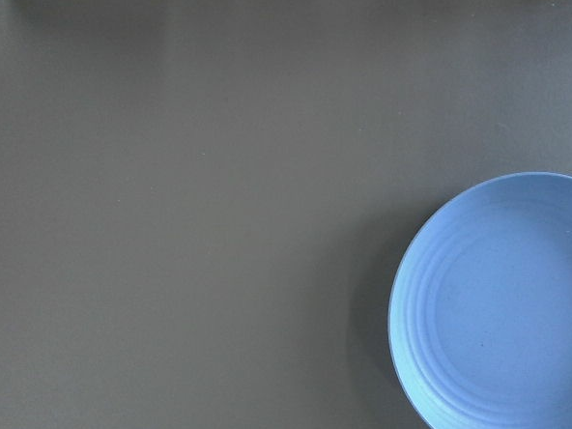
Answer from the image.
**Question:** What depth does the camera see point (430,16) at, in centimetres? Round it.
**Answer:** About 36 cm from the camera.

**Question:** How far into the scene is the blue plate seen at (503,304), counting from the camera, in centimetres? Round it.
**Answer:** 36 cm, roughly.

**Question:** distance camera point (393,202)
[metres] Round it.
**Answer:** Estimated at 0.36 m.

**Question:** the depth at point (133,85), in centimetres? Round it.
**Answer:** Looks like 35 cm.

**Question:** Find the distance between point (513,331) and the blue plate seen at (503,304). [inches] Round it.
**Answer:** Somewhere around 1 in.

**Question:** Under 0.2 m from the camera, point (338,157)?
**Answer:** nope

